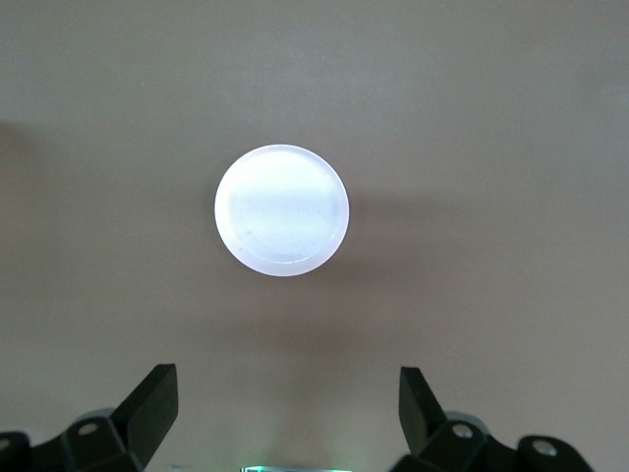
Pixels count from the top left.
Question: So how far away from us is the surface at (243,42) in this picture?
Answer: 488 mm

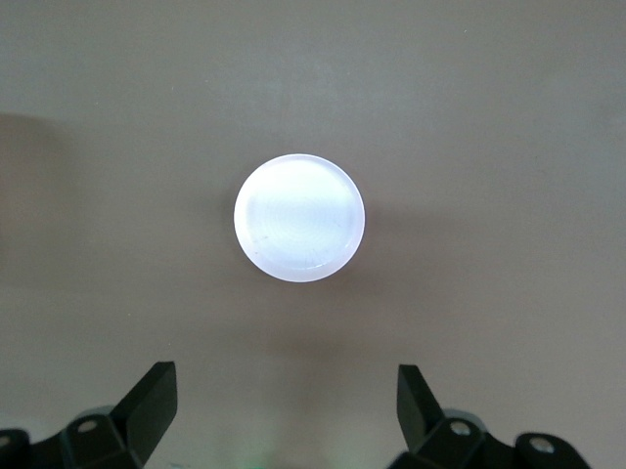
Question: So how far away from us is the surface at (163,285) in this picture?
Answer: 584 mm

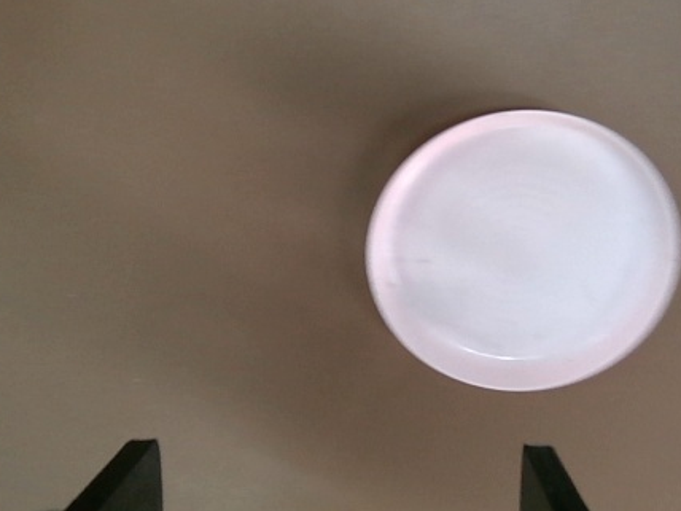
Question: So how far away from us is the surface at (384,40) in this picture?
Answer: 351 mm

